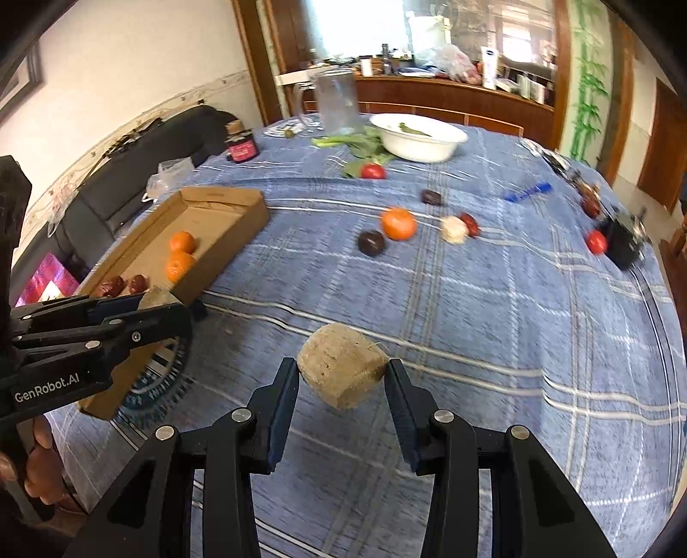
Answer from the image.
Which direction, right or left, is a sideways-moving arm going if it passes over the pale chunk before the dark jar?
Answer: Left
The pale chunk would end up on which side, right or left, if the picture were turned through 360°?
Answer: Right
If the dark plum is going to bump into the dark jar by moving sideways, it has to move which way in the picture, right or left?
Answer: Left
